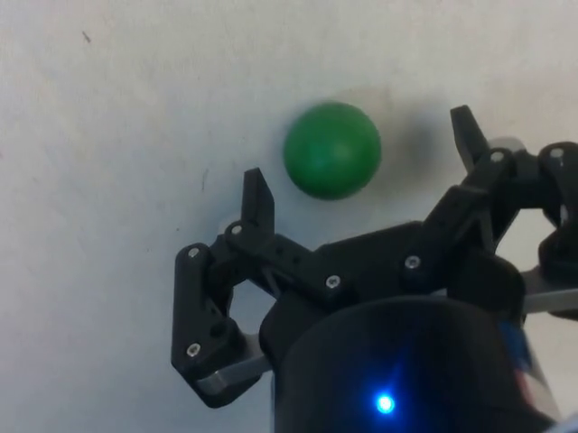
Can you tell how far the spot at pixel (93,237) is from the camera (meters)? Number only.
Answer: 0.296
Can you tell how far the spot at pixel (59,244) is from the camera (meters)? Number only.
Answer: 0.298
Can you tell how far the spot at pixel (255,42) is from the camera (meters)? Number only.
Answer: 0.235
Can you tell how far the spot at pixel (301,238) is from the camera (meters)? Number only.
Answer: 0.304
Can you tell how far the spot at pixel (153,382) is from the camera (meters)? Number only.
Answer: 0.376
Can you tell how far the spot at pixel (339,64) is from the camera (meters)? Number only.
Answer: 0.243
